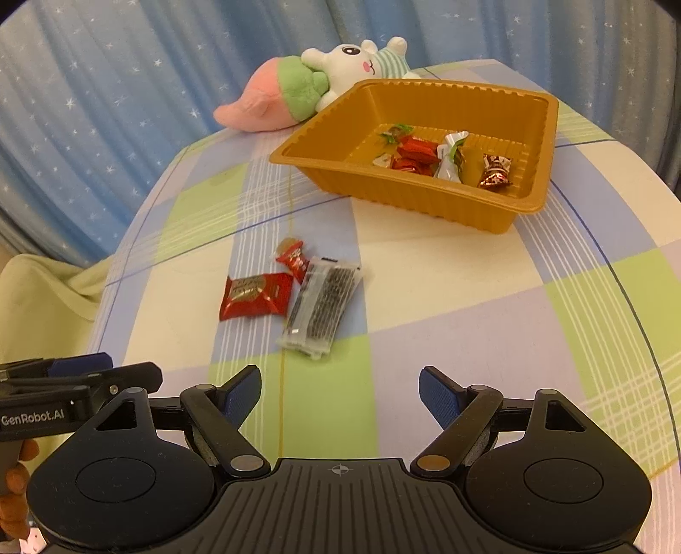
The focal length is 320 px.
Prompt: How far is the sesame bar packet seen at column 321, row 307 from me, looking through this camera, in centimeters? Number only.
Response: 25

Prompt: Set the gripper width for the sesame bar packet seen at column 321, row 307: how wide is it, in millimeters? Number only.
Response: 41

